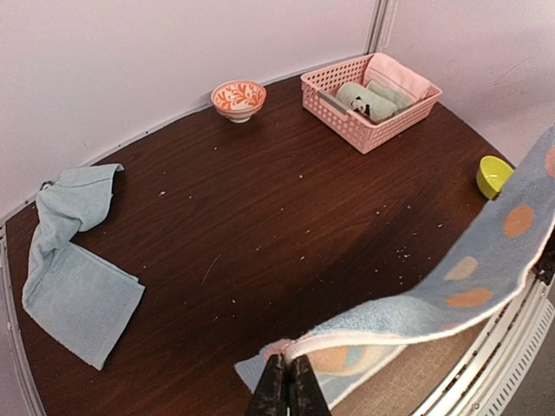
(1) Determine whether the spot at <330, 125> or the spot at <95, 172> is closer to the camera.
Solution: the spot at <95, 172>
(2) Determine whether the spot at <186, 254> or the spot at <152, 373> is closer to the camera.
Solution: the spot at <152, 373>
(3) Determine whether the spot at <301, 367> or the spot at <251, 191> is closer to the camera.
Solution: the spot at <301, 367>
(4) Tell me the distance from the viewpoint to the spot at <282, 308>. [inches]
Solution: approx. 15.6 inches
(5) Straight-line distance, the spot at <251, 191> to the spot at <186, 254>? [inches]
Solution: approx. 6.1 inches
(6) In the actual world, the spot at <301, 367> is how far from the spot at <330, 125>? [inches]
Solution: approx. 22.3 inches
